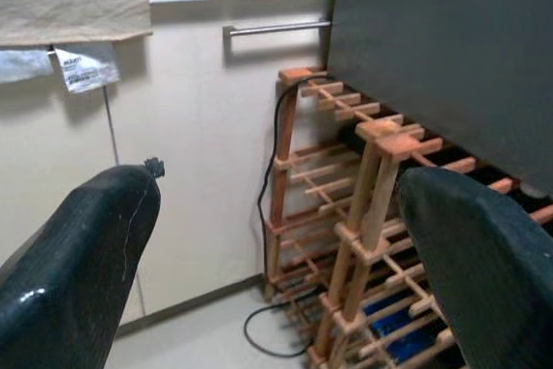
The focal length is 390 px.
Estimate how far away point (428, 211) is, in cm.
8.8
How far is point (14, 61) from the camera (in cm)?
44.2
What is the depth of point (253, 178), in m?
0.757
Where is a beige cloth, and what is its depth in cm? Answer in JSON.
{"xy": [53, 1], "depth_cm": 44.1}
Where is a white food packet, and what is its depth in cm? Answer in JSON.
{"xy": [89, 66], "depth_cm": 48.3}
